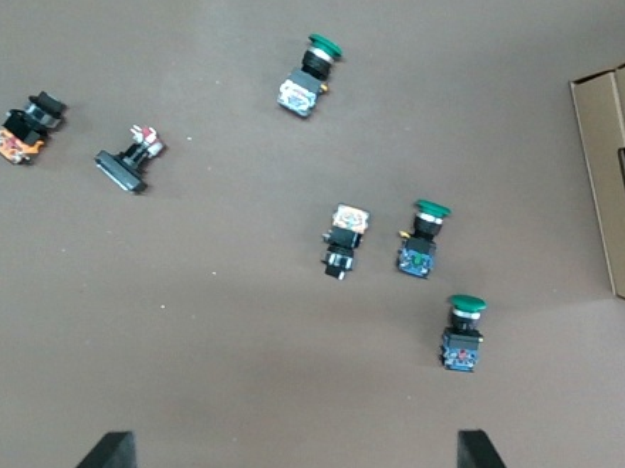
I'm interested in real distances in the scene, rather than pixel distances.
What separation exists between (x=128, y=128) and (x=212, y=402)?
12.35 inches

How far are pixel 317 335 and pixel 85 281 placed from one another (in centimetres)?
26.0

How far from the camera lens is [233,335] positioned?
2.003 ft

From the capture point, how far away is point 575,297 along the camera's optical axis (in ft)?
1.98

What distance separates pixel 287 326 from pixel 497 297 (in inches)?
9.30

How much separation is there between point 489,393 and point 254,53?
456mm

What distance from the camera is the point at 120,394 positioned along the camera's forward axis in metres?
0.62

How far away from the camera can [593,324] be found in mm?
605

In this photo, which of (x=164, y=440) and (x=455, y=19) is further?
(x=164, y=440)

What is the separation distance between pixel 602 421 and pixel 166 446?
502 millimetres

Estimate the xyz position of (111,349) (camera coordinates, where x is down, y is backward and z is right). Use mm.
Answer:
(129, -614, -223)

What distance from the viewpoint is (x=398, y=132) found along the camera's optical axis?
23.21 inches

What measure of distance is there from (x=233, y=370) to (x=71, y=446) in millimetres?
205

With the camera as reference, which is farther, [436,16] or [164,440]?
[164,440]

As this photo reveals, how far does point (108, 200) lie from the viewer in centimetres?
59.9

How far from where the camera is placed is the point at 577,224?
59.6 centimetres

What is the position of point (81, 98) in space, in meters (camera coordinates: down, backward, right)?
(-0.143, -0.590, -0.243)

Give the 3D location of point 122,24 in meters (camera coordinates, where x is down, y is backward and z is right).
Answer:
(-0.218, -0.583, -0.197)

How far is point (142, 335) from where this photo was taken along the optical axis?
2.007 ft

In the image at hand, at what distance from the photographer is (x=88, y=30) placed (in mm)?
584

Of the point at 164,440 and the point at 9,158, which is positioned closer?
the point at 9,158
